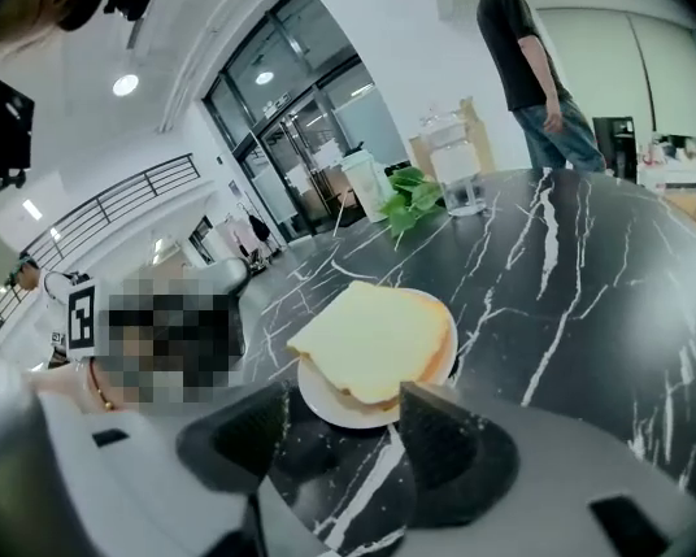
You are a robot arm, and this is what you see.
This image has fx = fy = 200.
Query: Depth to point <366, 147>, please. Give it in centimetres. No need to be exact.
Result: ~296 cm
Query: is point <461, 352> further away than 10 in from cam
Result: no
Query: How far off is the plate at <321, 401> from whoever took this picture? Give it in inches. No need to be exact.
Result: ~6 in
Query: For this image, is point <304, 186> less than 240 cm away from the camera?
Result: no
